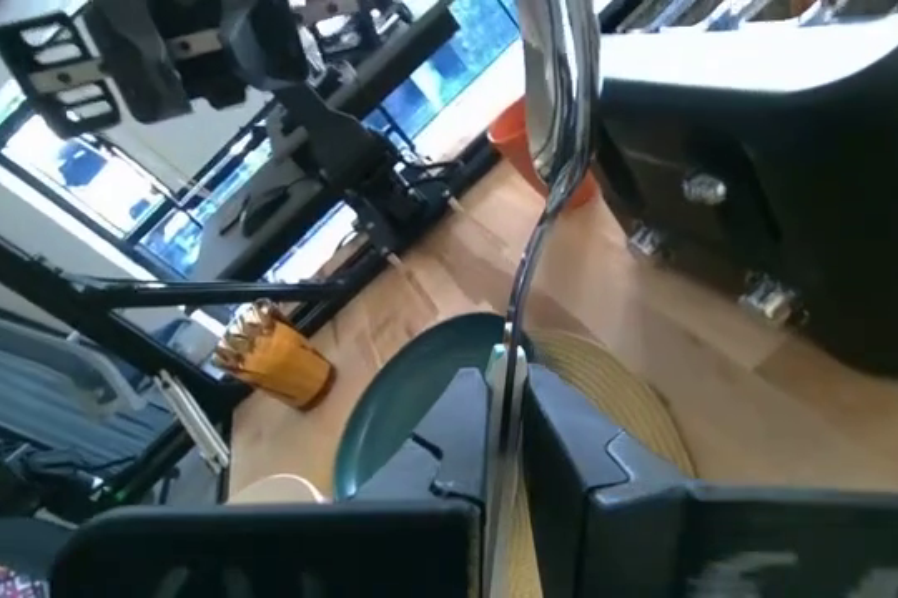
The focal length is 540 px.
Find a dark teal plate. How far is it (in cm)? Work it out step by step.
Pixel: (451, 346)
Endpoints: (336, 460), (489, 314)
Size in the image = sqrt((489 - 336)**2 + (460 - 314)**2) = 211 px
Actual size ~ 17.5 cm
Distance from the camera = focal length * actual size / size in the image = 540 * 17.5 / 211 = 44.8 cm
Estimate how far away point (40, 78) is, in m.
0.274
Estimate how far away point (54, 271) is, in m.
0.613
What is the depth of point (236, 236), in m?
1.126
